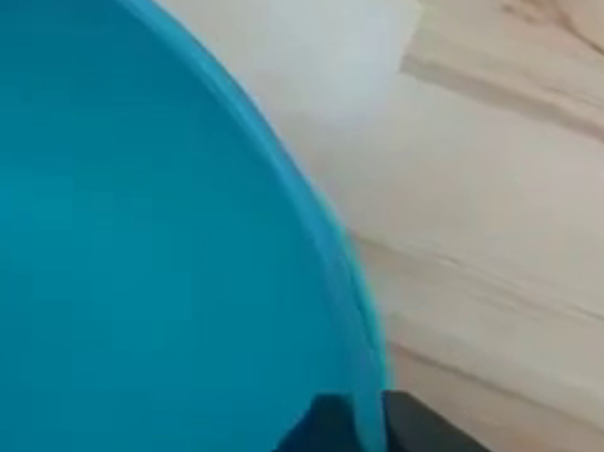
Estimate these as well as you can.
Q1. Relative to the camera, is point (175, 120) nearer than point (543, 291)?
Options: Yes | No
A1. Yes

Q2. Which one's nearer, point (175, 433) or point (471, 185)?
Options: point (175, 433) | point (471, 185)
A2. point (175, 433)

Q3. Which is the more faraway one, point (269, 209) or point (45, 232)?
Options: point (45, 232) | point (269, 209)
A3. point (45, 232)

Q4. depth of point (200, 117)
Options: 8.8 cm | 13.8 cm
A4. 13.8 cm

